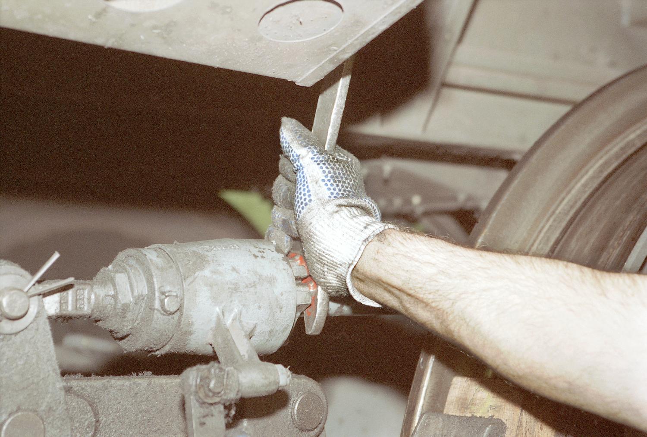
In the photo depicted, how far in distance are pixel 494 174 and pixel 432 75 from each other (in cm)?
48

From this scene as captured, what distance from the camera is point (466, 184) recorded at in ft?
5.58

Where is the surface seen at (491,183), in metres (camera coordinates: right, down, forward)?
(0.51, -0.11, 1.71)

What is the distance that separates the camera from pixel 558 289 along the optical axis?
719 millimetres

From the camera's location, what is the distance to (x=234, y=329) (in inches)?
27.7

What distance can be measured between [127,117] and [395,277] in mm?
762

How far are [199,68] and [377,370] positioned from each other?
1.12m

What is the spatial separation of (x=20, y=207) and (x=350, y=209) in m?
0.82

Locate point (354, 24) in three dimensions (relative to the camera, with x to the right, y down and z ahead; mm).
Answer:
(36, -227, 653)

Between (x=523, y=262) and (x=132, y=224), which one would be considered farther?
(x=132, y=224)

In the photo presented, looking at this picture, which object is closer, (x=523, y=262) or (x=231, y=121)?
(x=523, y=262)

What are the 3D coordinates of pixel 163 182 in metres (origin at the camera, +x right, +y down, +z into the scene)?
(-0.39, -0.09, 1.38)

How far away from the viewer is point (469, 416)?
0.89 m

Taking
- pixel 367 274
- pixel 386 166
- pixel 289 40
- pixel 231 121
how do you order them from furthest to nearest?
pixel 386 166
pixel 231 121
pixel 367 274
pixel 289 40

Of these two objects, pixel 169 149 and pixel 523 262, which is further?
pixel 169 149

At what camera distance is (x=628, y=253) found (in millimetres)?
941

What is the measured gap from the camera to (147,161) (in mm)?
1305

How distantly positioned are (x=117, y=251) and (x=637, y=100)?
1.14m

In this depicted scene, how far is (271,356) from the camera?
1.51m

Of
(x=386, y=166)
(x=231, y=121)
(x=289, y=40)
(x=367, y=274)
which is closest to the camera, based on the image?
(x=289, y=40)

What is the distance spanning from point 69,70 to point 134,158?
0.96ft

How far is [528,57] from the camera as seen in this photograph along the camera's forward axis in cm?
145

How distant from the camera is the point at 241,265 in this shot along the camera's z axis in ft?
2.43
